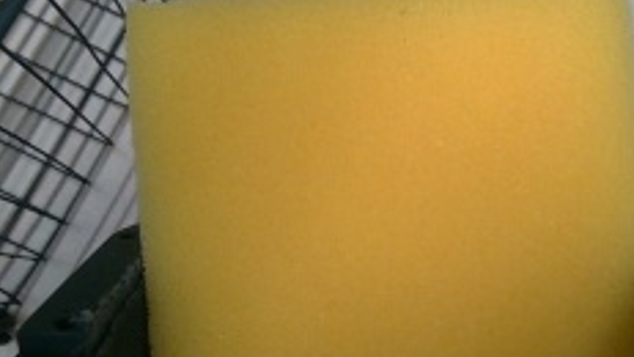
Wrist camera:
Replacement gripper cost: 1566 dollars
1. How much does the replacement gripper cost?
1566 dollars
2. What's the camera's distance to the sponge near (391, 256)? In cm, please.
7.5
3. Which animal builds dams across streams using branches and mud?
The beaver
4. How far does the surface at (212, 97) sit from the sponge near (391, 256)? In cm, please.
3.1
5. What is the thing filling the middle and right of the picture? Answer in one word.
Sponge
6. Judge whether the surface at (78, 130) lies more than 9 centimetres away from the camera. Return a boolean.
True
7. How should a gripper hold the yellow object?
Grip it gently by its sides, since it looks soft and could squash.
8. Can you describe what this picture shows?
A yellow sponge-like block fills most of the view, with a black wire grid and a dark object along the left side.
